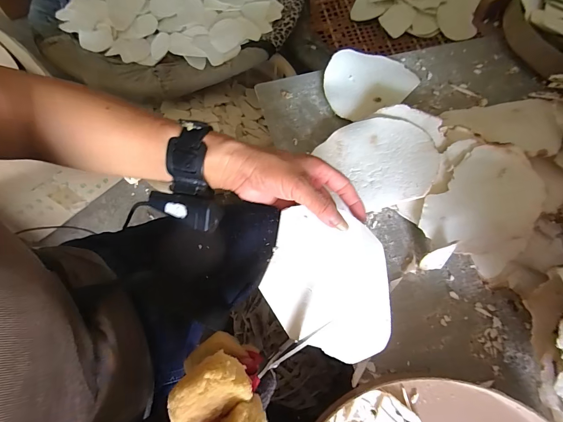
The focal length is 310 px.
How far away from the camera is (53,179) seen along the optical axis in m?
0.897

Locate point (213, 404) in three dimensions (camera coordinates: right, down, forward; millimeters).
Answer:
(-49, 139, 225)

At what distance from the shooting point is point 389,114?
44.8 cm

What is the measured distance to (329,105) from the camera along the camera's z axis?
1.616 ft

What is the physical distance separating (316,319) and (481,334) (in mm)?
210

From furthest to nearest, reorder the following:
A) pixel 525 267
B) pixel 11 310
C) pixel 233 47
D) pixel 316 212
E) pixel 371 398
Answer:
pixel 233 47
pixel 525 267
pixel 371 398
pixel 316 212
pixel 11 310

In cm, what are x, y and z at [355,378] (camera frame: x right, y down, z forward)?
(8.0, 18.1, 33.8)

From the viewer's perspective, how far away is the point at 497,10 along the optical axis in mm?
605

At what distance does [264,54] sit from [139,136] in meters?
0.747

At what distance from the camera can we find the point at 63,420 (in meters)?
0.213

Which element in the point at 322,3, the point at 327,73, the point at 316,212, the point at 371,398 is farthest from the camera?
the point at 322,3

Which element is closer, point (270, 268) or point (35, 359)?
point (35, 359)

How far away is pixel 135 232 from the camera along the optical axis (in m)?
0.437

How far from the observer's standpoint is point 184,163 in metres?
0.282

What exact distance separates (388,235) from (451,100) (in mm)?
266

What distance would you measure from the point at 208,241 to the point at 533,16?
64.4 centimetres

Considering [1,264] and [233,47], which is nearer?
[1,264]

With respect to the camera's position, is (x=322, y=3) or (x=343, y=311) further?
(x=322, y=3)

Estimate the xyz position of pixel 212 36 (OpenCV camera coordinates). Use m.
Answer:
(-0.203, -0.514, 0.922)

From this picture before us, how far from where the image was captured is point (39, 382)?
0.188 meters

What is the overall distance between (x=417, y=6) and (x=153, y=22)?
0.807 meters

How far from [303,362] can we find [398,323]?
13.37 inches

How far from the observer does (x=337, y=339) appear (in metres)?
0.293
